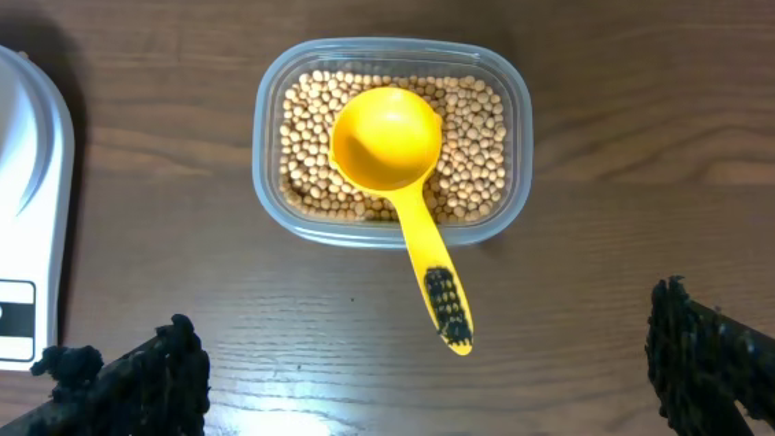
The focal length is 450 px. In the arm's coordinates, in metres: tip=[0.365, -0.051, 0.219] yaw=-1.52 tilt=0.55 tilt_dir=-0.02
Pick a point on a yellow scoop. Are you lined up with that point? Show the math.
Yellow scoop: pixel (384, 150)
Going straight down, the gripper lands at: (397, 272)
Gap right in the picture ≈ -0.009 m
Gap up in the picture ≈ 0.078 m
Picture right, in the arm's axes = (cos(yaw), sin(yaw)) = (cos(-1.52), sin(-1.52)) = (0.051, -0.999)
Picture up, in the arm's axes = (-sin(yaw), cos(yaw)) = (0.999, 0.051)
Move = gap right · picture right + gap up · picture up = -0.009 · (0.051, -0.999) + 0.078 · (0.999, 0.051) = (0.077, 0.013) m
Target = tip + move = (0.365, -0.051) + (0.077, 0.013) = (0.442, -0.038) m
Length of the move = √(0.077² + 0.013²) = 0.078 m
Lined up (within 0.02 m)? 0.078 ≥ 0.02, so no
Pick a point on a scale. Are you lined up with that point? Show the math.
Scale: pixel (22, 196)
Going straight down, the gripper lands at: (397, 272)
Gap right in the picture ≈ -0.245 m
Gap up in the picture ≈ 0.050 m
Picture right, in the arm's axes = (cos(yaw), sin(yaw)) = (cos(-1.52), sin(-1.52)) = (0.051, -0.999)
Picture up, in the arm's axes = (-sin(yaw), cos(yaw)) = (0.999, 0.051)
Move = gap right · picture right + gap up · picture up = -0.245 · (0.051, -0.999) + 0.050 · (0.999, 0.051) = (0.037, 0.247) m
Target = tip + move = (0.365, -0.051) + (0.037, 0.247) = (0.402, 0.196) m
Length of the move = √(0.037² + 0.247²) = 0.250 m
Lined up (within 0.02 m)? 0.250 ≥ 0.02, so no
